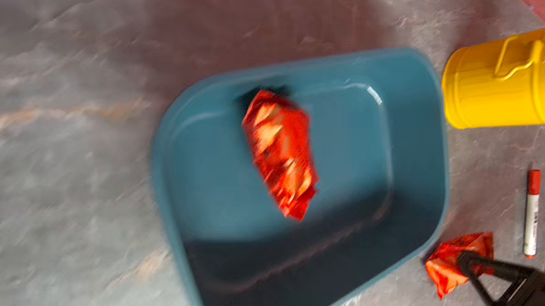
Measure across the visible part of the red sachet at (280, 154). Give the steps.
Physical span ~ 4.2 cm
Opposite edges: (254, 163), (309, 146)
Span in pixels = sqrt((309 - 254)**2 + (163 - 146)**2) = 58 px
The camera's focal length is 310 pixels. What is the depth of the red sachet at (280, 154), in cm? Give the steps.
Distance = focal length * physical span / span in pixels = 310 * 4.2 / 58 = 22.4 cm
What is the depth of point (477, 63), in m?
0.337
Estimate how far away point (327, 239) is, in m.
0.301
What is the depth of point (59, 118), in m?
0.186
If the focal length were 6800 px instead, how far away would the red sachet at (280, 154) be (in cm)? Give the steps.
Distance = focal length * physical span / span in pixels = 6800 * 4.2 / 58 = 492.4 cm
